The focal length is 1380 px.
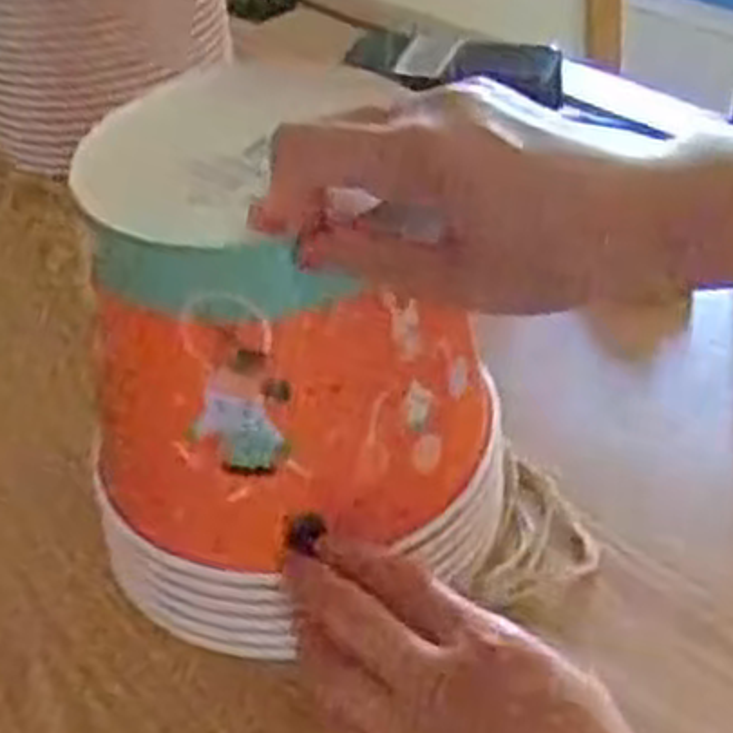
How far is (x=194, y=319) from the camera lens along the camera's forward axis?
1.481 ft

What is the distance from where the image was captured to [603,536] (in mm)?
552

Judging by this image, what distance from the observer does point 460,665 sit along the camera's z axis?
446 millimetres

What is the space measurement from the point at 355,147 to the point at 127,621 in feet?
0.76

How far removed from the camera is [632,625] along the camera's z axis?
522 millimetres

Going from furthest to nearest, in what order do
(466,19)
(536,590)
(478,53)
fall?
(466,19)
(478,53)
(536,590)

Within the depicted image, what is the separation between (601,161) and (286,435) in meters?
0.15

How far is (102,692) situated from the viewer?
521mm

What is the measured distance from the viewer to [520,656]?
445 millimetres

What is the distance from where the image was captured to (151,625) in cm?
54.3

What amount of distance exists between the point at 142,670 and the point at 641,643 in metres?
0.18

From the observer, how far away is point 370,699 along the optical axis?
0.46 m

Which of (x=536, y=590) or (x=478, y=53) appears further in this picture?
(x=478, y=53)

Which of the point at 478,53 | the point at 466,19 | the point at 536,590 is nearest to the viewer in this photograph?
the point at 536,590

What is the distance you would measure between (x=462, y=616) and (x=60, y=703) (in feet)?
0.51

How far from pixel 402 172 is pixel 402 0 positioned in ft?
2.42

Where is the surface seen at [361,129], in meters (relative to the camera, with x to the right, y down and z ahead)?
(-0.002, -0.070, 0.402)

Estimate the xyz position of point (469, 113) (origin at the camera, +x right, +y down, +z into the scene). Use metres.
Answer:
(0.031, -0.075, 0.403)

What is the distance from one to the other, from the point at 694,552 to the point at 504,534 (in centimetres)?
7.5

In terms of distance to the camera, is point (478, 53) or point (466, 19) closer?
point (478, 53)

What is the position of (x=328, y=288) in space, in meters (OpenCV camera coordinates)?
(-0.012, -0.026, 0.451)

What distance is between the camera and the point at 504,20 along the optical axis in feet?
3.76

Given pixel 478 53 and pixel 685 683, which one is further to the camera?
pixel 478 53
